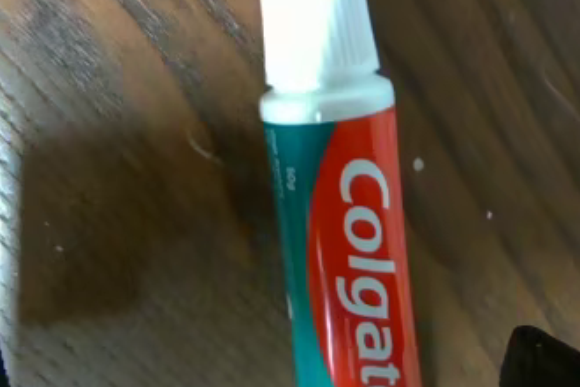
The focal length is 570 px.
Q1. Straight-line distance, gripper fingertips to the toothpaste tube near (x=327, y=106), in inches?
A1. 1.8 inches.

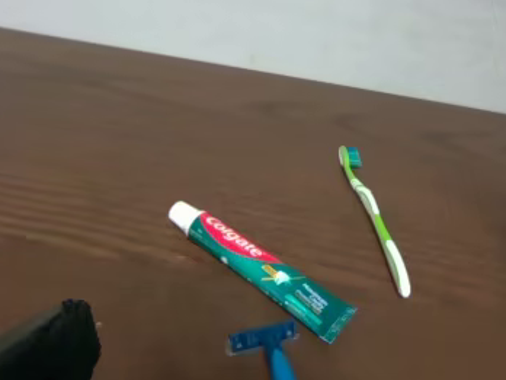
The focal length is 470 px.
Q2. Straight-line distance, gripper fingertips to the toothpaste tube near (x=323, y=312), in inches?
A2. 8.2 inches.

